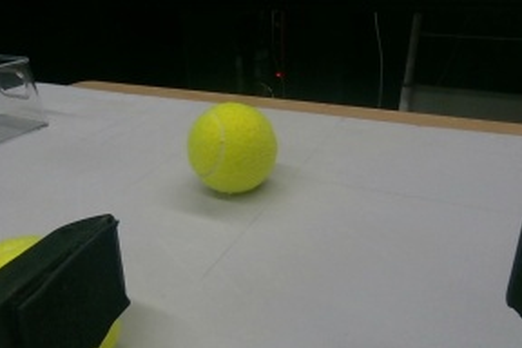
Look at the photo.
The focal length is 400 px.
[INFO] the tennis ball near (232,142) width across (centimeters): 6.1
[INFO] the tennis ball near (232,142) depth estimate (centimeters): 26.3
